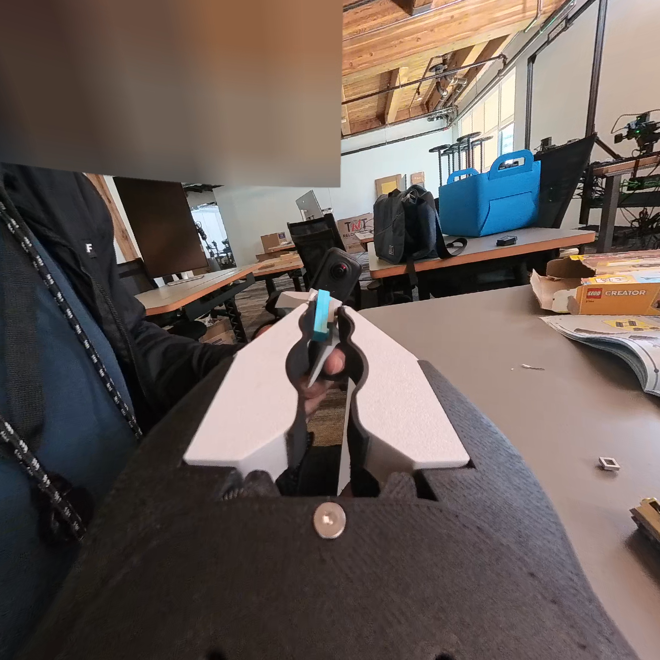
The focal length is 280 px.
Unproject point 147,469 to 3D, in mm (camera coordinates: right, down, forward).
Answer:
(-40, 31, 61)

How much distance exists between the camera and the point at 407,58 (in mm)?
3736

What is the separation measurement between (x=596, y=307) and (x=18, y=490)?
60.3cm

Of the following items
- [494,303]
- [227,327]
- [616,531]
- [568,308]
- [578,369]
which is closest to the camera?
[616,531]

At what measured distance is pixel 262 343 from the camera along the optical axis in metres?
0.101

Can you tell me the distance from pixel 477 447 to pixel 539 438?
21.5 cm

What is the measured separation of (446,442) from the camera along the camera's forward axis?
0.069 m

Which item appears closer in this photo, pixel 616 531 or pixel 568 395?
pixel 616 531

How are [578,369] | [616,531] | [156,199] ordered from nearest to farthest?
1. [616,531]
2. [578,369]
3. [156,199]

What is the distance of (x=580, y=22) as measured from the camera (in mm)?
3200

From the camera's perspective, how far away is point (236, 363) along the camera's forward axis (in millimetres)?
92

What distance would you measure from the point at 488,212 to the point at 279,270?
1823 mm

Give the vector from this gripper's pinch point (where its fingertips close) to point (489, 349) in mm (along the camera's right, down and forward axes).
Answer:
(212, 40, 212)

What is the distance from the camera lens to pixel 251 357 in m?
0.094

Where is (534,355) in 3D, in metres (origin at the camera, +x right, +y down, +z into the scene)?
(0.246, 0.030, 0.333)

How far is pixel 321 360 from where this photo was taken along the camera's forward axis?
198 mm

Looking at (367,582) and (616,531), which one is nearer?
(367,582)

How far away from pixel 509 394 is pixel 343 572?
0.977 feet

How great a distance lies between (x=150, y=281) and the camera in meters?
2.173

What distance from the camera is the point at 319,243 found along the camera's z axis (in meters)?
1.476

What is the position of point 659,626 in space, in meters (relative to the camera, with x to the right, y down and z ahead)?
(0.148, 0.133, 0.124)

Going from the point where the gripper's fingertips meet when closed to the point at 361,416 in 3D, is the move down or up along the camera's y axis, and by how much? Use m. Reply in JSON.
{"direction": "down", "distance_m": 0.038}

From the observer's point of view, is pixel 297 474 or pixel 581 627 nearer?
pixel 581 627

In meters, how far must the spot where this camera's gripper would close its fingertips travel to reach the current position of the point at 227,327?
2.845

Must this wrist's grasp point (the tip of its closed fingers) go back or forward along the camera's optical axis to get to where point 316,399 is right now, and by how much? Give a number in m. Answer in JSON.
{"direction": "forward", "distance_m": 0.109}

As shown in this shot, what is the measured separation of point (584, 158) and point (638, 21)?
3294 mm

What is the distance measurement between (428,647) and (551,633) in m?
0.018
